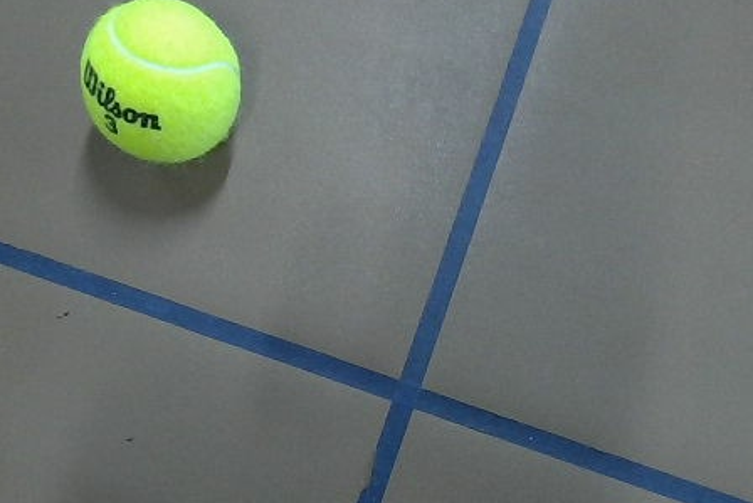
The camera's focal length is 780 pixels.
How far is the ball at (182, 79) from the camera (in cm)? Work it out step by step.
Actual size: about 6.4 cm
Edges: (81, 79), (239, 79)
Size in the image = 239 - 81 = 158 px
Depth = focal length * actual size / size in the image = 780 * 6.4 / 158 = 31.6 cm
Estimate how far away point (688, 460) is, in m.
0.348
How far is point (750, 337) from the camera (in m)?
0.357
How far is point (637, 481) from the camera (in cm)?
34.5
